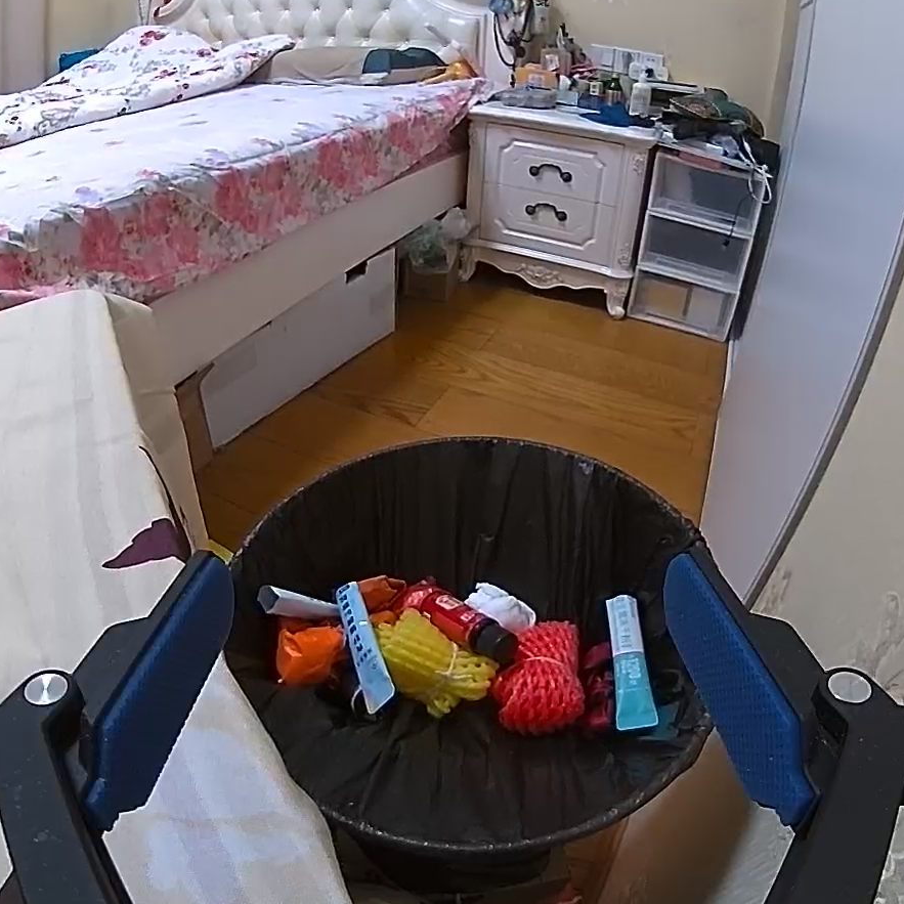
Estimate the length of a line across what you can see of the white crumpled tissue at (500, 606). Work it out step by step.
Physical span ≈ 4.4 cm
Edge pixels: (472, 589), (532, 626)
Span in the image = sqrt((532 - 472)^2 + (626 - 589)^2) = 70 px
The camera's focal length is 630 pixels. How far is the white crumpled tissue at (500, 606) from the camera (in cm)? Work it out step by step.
Depth = focal length * physical span / span in the image = 630 * 4.4 / 70 = 39.6 cm
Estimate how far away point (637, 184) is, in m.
1.60
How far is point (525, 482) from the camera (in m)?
0.41
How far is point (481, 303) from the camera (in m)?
1.83
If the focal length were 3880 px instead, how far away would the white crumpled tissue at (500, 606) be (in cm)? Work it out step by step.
Depth = focal length * physical span / span in the image = 3880 * 4.4 / 70 = 243.9 cm
